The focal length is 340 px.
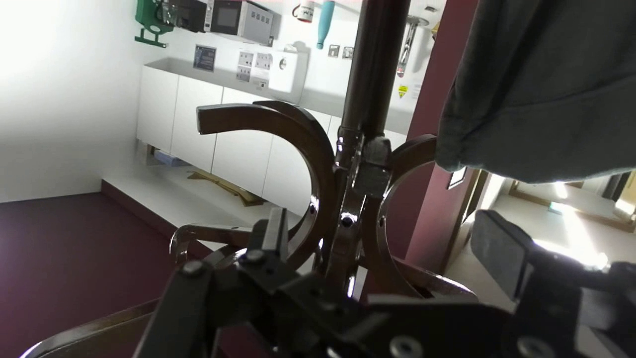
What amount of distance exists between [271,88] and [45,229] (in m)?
1.99

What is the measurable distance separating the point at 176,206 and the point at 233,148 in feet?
2.59

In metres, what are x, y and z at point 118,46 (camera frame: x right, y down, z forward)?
(-1.756, -1.194, 3.075)

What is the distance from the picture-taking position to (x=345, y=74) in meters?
2.44

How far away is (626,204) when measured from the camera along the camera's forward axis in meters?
7.53

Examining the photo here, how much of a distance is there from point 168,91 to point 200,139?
616mm

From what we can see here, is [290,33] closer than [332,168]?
No

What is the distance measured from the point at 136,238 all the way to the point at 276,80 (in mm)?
1650

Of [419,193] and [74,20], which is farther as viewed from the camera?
[74,20]

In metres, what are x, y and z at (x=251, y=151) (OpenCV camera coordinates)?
(-0.471, -0.205, 2.618)

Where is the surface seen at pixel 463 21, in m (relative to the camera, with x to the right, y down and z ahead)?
(0.644, -0.672, 1.457)

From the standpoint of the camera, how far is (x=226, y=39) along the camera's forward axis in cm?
306.0

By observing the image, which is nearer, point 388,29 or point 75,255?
point 388,29

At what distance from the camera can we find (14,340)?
1.61 m

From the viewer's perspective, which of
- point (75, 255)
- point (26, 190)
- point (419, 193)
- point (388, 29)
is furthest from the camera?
point (26, 190)

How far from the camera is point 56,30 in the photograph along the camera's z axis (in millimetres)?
2694

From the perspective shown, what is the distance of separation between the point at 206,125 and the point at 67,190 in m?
3.60

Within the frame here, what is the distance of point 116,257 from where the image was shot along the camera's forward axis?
2.38 m

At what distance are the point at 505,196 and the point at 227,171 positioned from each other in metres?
7.03

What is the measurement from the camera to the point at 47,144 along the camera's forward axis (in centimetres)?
289.2

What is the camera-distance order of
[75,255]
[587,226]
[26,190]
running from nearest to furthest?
[75,255]
[26,190]
[587,226]

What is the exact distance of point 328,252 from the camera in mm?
288

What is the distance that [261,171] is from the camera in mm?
2578
